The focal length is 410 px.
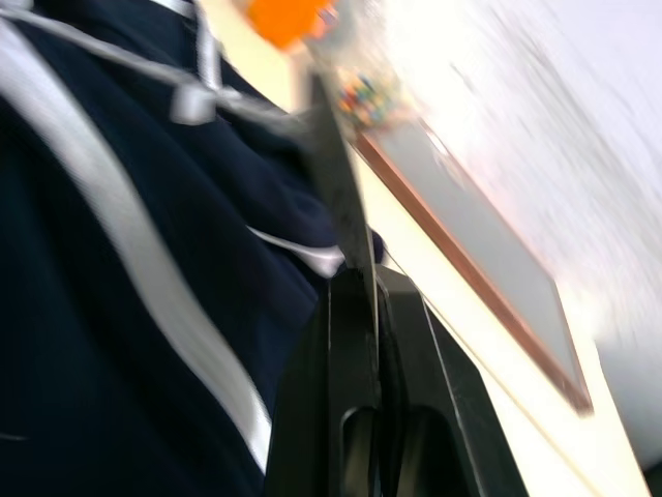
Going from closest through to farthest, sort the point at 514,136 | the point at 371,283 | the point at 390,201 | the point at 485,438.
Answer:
the point at 485,438 → the point at 371,283 → the point at 390,201 → the point at 514,136

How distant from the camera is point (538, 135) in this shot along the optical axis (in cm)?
63.8

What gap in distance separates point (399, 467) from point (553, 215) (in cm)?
72.1

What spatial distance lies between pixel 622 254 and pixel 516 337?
0.392 meters

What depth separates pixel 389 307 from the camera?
0.072 metres

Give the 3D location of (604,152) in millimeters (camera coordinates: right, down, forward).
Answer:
(428, -146, 621)

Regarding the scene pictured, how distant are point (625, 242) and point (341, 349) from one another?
769mm

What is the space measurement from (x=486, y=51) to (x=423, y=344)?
26.40 inches

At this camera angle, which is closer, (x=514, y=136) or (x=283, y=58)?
(x=283, y=58)

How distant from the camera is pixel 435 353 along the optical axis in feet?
0.213

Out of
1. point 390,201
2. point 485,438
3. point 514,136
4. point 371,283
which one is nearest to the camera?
point 485,438

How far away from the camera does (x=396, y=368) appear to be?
63mm

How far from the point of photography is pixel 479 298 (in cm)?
42.6

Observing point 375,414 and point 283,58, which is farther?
point 283,58

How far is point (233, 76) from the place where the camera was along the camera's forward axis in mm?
259

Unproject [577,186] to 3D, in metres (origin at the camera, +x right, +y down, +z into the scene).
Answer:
(0.404, -0.098, 0.650)

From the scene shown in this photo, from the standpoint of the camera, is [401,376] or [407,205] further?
[407,205]

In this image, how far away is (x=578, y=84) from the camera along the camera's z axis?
23.49 inches

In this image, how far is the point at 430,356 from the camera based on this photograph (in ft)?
0.212

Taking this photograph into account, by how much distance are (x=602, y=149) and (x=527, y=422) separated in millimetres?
480

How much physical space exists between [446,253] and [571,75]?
0.387 meters

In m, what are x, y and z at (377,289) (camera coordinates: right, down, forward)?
(0.010, 0.008, 0.077)

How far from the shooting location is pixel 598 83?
589mm
